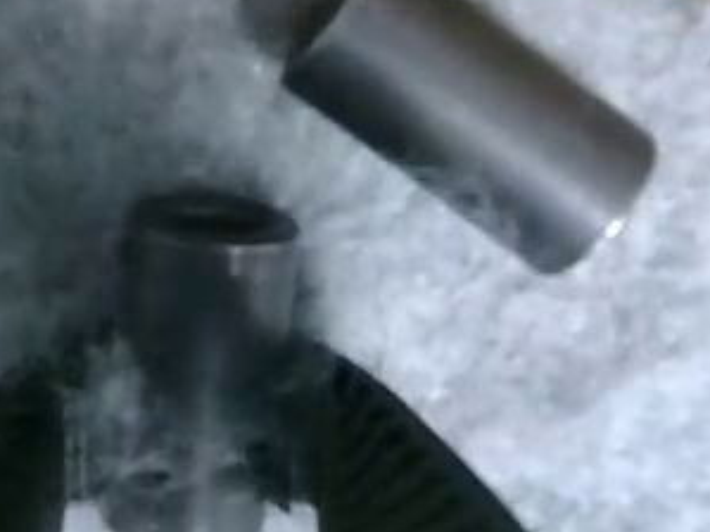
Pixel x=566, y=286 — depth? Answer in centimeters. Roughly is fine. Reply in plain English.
Maybe 13 cm.
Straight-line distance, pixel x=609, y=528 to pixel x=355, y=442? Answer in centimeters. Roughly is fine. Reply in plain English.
Looks like 5 cm.
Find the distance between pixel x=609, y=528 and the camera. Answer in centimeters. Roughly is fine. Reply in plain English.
Somewhere near 14 cm.
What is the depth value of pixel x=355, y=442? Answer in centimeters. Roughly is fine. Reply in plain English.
The depth is 11 cm.
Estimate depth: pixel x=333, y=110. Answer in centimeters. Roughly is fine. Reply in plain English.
Approximately 12 cm.
